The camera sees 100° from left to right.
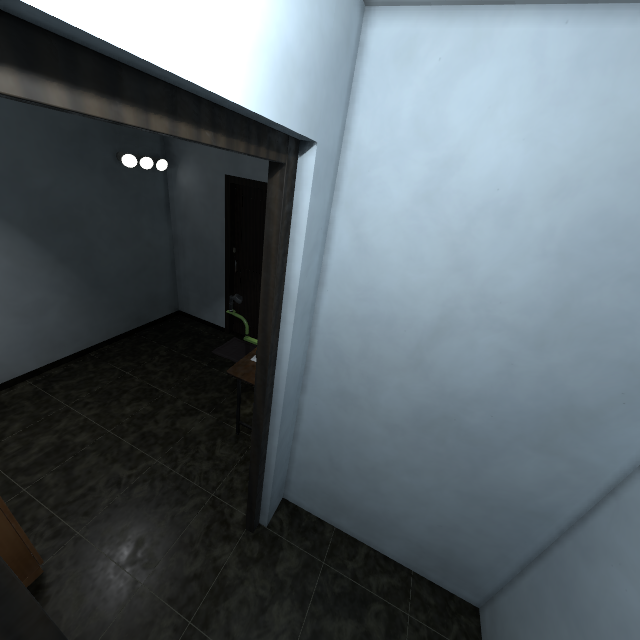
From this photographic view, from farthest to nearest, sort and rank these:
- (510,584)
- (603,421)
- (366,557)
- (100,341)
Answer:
(100,341), (366,557), (510,584), (603,421)

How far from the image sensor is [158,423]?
8.108 ft

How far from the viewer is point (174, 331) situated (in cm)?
378.4

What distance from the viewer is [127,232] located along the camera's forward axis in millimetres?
3106

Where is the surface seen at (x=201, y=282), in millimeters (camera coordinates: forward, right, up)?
(3780, -1665, 527)

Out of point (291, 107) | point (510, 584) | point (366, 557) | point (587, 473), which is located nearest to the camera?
point (291, 107)

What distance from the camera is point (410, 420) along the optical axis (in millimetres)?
1364

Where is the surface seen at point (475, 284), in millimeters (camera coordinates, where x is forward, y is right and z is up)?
(1021, 590, 135)

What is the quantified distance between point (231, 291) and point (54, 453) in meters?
2.300

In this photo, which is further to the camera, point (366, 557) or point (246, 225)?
point (246, 225)

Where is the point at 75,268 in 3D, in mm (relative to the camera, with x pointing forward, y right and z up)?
(2748, -2497, 526)

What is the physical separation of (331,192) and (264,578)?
7.246ft

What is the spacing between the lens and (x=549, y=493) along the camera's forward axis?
4.009 feet

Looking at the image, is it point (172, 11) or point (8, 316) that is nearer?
point (172, 11)

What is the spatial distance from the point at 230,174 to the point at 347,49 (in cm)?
254.4

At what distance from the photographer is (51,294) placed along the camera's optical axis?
2632 millimetres

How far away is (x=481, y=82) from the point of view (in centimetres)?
81.2

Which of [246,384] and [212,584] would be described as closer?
[212,584]

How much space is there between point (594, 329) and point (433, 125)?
35.02 inches

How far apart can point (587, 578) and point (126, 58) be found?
2.065m

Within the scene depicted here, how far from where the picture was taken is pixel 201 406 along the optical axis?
2.718 m

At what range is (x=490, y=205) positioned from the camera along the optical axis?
914mm

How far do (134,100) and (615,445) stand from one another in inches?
69.41
